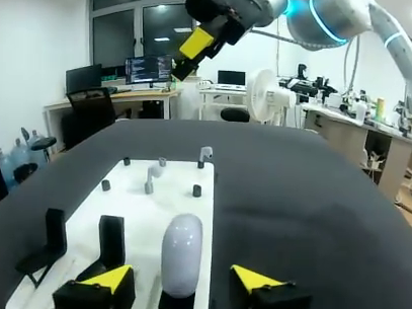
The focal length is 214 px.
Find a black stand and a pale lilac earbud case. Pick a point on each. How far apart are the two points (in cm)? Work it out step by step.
Black stand: pixel (176, 303), depth ≈ 11.2 cm
Pale lilac earbud case: pixel (181, 250), depth ≈ 11.2 cm
Gap across the image ≈ 3.4 cm
Depth gap = 11.2 - 11.2 = 0.0 cm
Distance = sqrt(gap across the image^2 + depth gap^2) = sqrt(3.4^2 + 0.0^2) = 3.4 cm
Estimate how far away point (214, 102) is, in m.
2.349
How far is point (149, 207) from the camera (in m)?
0.239
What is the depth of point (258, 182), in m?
0.303
